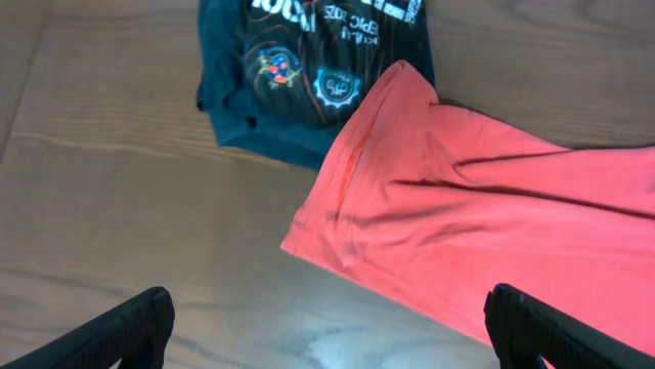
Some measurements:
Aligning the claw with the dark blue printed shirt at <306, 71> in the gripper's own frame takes 25 millimetres to the left and 25 millimetres up.
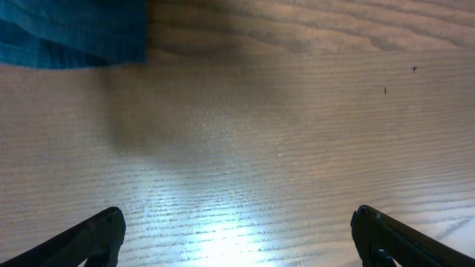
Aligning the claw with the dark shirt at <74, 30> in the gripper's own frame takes 95 millimetres to the left and 65 millimetres up.
